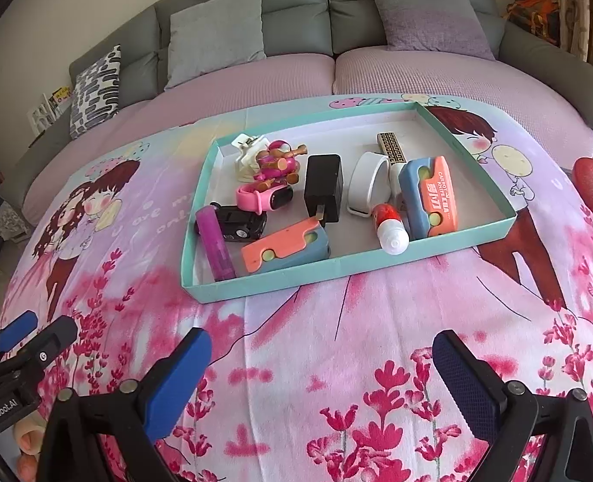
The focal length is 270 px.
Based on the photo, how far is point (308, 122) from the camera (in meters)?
0.332

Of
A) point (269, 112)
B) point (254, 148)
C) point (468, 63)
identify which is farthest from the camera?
point (468, 63)

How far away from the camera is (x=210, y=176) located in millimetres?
312

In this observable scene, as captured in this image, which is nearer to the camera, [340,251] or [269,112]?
[340,251]

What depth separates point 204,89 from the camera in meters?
0.656

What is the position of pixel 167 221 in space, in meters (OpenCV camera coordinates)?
(-0.161, -0.025, 0.303)

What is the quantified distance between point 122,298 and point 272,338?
184 mm

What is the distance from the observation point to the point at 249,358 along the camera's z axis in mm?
176

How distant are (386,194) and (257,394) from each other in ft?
0.666

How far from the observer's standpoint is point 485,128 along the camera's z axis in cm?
28.9

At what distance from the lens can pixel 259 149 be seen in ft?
0.957

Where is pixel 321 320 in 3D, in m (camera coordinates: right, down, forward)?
(0.018, 0.058, 0.186)

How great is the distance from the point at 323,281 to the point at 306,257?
0.93 inches

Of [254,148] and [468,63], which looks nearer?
[254,148]

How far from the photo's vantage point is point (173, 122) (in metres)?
0.557

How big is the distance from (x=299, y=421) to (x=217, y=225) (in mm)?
170

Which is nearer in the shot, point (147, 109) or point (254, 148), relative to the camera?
point (254, 148)

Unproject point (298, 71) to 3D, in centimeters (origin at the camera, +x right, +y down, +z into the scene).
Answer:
(-0.5, -45.8, 61.2)

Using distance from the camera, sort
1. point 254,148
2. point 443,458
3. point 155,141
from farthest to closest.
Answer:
point 155,141 → point 254,148 → point 443,458

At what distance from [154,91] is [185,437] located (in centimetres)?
133.1

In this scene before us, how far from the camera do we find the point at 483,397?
2.16 inches

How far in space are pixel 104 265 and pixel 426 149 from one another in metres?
0.430

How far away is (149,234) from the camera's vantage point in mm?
295
